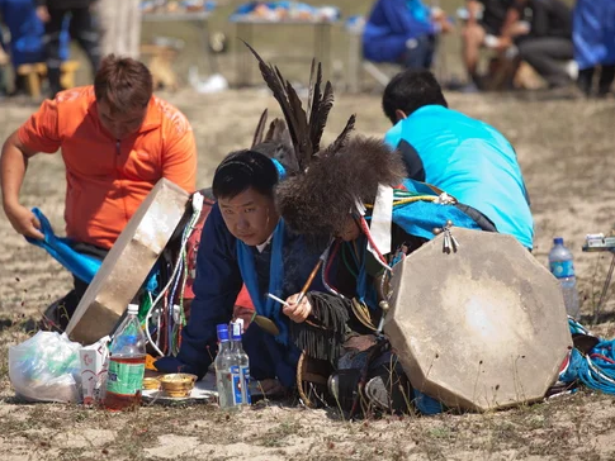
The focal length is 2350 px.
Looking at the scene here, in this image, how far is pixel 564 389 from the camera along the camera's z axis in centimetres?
901

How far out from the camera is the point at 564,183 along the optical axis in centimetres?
1876

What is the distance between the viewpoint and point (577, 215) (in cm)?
1635

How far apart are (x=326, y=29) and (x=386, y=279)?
28.6m

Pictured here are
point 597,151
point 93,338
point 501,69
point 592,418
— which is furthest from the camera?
point 501,69

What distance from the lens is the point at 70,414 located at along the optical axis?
359 inches

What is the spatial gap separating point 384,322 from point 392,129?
11.0 ft

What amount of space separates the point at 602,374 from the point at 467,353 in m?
0.93

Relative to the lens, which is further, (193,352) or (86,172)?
(86,172)

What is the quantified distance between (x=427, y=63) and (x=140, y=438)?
1892 centimetres

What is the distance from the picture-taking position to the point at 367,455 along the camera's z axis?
7.91 metres

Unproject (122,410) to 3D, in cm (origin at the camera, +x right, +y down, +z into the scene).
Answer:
(-72, 70, 912)

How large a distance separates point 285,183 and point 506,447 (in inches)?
55.0

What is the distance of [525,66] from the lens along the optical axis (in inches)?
1144

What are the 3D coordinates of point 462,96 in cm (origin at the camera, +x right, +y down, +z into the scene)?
(173, -150, 2635)

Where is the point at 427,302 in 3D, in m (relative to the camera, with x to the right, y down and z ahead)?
(0.43, 0.26, 8.38)

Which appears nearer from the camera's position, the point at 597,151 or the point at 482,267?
the point at 482,267

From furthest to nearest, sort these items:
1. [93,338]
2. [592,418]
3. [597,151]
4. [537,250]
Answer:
[597,151] > [537,250] > [93,338] > [592,418]

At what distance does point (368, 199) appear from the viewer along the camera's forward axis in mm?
8712

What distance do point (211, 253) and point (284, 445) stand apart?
142cm

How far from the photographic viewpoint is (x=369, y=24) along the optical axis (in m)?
27.1

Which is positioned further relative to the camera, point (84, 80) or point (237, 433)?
point (84, 80)

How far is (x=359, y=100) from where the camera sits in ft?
88.2
